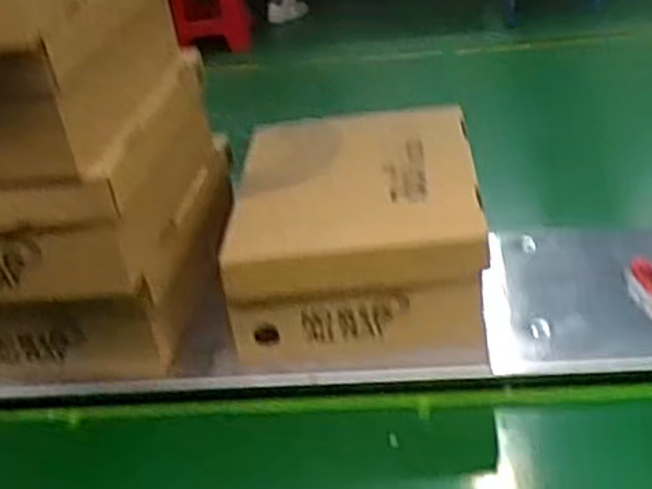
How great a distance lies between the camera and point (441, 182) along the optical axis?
34.09 inches

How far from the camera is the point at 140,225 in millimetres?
772

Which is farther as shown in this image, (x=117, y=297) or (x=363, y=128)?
(x=363, y=128)

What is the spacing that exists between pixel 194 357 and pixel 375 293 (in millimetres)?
209

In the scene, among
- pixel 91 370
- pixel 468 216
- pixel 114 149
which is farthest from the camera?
pixel 91 370

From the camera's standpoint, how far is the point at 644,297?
0.854 meters

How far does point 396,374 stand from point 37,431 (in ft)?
1.089

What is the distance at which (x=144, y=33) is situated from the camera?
811mm

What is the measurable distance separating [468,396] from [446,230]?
0.153 metres

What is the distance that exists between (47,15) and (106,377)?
0.389 m

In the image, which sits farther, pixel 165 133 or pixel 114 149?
pixel 165 133

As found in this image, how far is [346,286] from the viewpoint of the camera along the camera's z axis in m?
0.796

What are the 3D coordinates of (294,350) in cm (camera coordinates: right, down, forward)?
(-2.9, 9.9, 83.9)

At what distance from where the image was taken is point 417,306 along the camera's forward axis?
81.2 cm

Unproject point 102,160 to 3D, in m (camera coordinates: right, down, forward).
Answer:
(-0.176, -0.067, 0.715)

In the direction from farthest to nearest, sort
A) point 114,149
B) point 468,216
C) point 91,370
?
point 91,370, point 468,216, point 114,149

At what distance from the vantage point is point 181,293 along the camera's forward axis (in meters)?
0.878

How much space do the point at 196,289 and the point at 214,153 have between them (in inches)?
6.26

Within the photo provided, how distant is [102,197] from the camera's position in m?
0.724

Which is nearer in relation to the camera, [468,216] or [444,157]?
[468,216]

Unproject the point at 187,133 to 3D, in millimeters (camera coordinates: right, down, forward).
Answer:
(-139, -111, 903)

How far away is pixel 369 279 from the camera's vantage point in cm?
79.2

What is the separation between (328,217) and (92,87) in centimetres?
24.6
